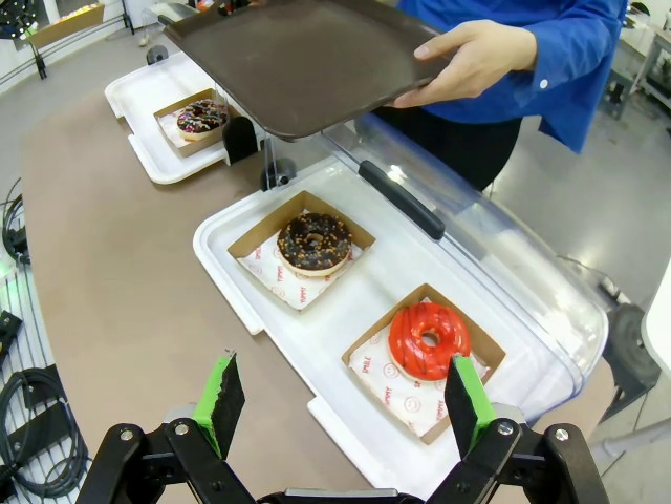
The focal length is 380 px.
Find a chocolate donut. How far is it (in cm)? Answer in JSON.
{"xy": [316, 242], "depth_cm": 47.7}
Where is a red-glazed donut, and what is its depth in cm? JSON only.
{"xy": [425, 361], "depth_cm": 38.6}
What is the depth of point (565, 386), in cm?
37.6
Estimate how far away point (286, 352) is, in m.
0.408
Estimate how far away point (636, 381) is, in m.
0.913
